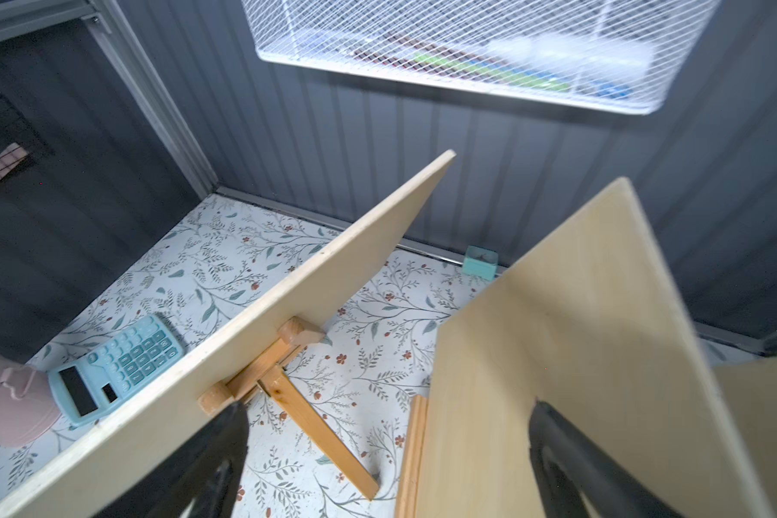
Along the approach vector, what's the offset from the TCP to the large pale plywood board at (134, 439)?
34 millimeters
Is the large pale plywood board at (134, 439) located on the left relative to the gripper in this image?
Yes
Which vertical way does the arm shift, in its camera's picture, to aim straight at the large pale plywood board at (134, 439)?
Down
